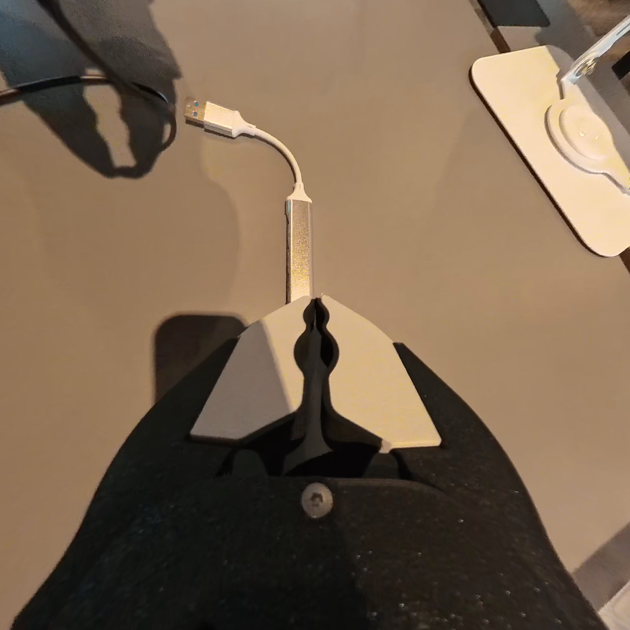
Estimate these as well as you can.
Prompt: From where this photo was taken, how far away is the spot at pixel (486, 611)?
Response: That's 0.039 m.

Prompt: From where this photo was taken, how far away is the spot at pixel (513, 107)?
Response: That's 0.254 m.

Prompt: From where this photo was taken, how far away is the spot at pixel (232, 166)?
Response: That's 0.175 m.

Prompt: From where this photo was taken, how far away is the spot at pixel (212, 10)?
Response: That's 0.203 m.

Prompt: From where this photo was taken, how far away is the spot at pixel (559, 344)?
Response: That's 0.202 m.

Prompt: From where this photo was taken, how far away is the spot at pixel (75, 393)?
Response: That's 0.126 m.

